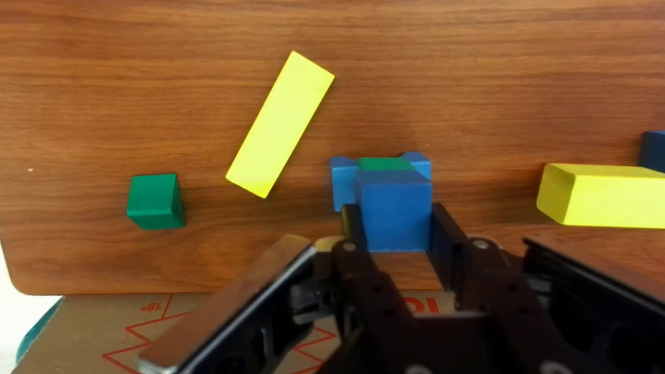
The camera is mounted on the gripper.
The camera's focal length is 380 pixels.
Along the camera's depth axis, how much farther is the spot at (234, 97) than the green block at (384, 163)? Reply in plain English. The spot at (234, 97) is 3.3 cm farther back.
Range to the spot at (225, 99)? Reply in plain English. I'd say 24.2 cm.
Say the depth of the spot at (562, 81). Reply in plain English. It's 24.3 cm away.
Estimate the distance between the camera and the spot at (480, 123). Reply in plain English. Maybe 25.0 cm.
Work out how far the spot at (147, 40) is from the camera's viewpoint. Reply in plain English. It's about 23.1 cm away.
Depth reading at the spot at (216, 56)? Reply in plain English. 23.4 cm from the camera.
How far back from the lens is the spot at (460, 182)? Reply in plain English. Roughly 26.2 cm from the viewpoint.
